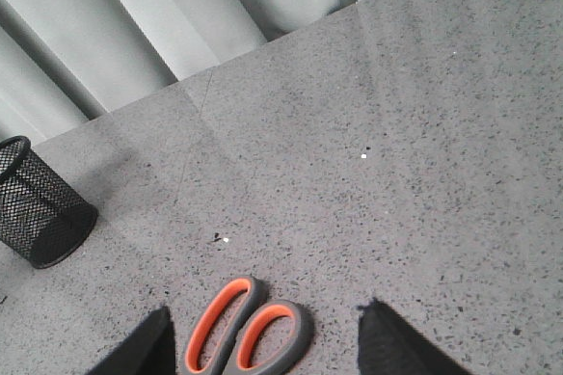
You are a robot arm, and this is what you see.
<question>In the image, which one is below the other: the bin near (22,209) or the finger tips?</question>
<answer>The finger tips.</answer>
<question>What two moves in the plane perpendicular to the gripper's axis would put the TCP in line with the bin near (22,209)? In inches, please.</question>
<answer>Left by 8.6 inches, then down by 3.0 inches.</answer>
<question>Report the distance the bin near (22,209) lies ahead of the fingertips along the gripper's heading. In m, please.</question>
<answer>Roughly 0.303 metres.</answer>
